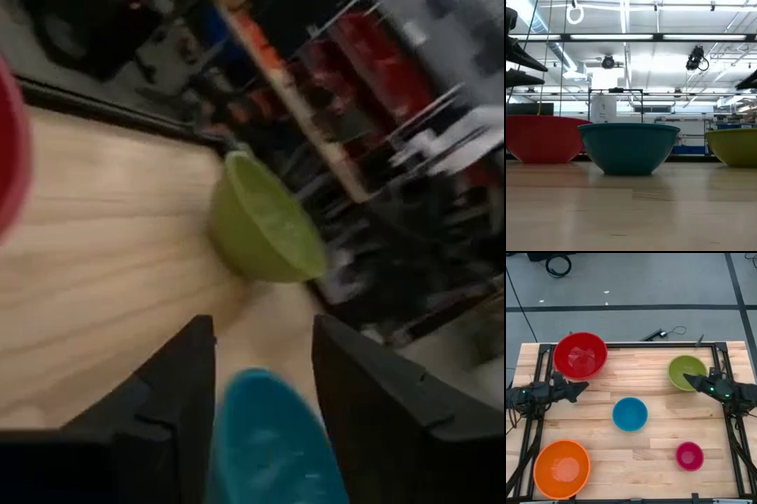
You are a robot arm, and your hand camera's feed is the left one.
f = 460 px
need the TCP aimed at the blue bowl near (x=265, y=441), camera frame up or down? It's down.
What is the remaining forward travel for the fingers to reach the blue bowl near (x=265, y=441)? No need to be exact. 0.19 metres more.
